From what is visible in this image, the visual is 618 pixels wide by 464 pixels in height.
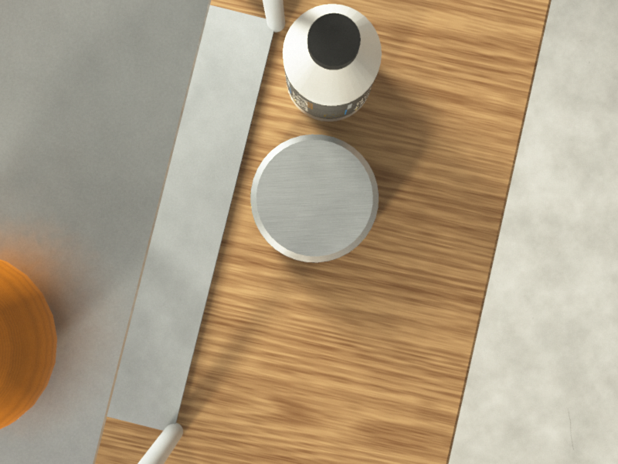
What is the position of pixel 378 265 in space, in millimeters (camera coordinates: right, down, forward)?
(48, 23, 716)

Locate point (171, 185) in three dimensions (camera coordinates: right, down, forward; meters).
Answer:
(-0.094, -0.032, 0.711)

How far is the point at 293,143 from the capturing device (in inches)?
26.85

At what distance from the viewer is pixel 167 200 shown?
2.333 feet

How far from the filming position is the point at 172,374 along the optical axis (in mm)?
710

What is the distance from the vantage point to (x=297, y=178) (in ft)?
2.24

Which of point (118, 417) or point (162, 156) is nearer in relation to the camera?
point (162, 156)

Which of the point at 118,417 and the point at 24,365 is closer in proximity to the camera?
the point at 24,365

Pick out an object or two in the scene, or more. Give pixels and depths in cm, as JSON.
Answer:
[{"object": "bottle", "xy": [331, 61], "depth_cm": 57.9}]

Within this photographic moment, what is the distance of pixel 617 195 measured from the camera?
154.3 cm

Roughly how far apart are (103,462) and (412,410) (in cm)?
21.7

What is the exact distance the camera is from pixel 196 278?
0.71 m

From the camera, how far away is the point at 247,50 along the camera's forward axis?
71.2 cm

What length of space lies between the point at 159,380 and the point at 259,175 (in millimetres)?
158

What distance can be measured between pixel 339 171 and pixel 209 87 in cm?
11.1

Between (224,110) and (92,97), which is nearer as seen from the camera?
(92,97)

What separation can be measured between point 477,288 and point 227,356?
0.587ft

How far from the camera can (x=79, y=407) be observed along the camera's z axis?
39.0cm
